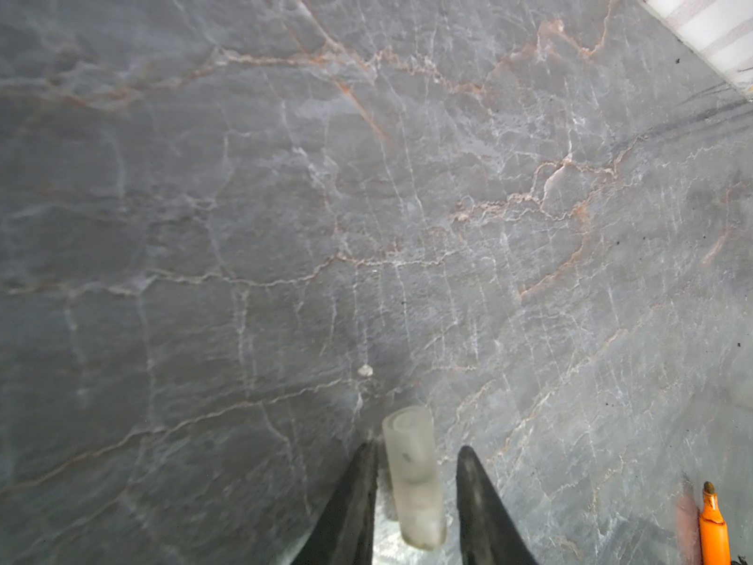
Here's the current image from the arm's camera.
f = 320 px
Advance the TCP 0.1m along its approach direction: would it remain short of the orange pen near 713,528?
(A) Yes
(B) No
(B) No
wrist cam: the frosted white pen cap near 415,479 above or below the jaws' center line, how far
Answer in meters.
Down: 0.005m
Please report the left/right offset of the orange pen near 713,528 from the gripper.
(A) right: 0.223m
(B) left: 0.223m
(A) right: 0.223m
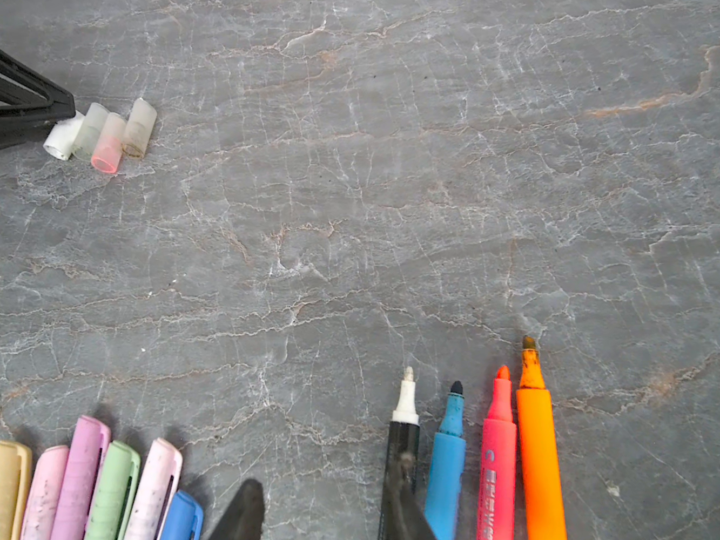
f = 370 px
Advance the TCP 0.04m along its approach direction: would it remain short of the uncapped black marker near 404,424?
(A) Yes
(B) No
(A) Yes
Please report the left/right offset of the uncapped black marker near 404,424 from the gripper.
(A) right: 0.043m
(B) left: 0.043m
(A) right: 0.043m
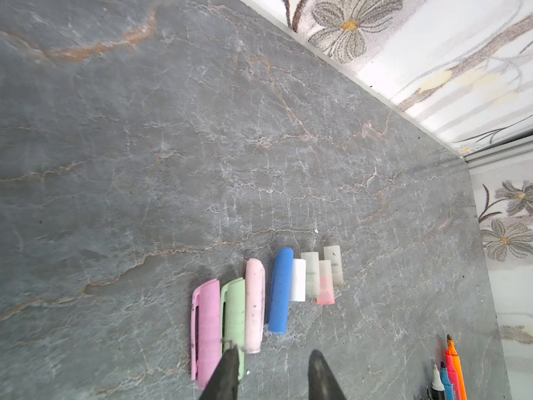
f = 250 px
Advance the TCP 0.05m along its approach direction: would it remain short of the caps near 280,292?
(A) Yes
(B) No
(A) Yes
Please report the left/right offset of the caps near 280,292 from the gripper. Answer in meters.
Right: 0.006m
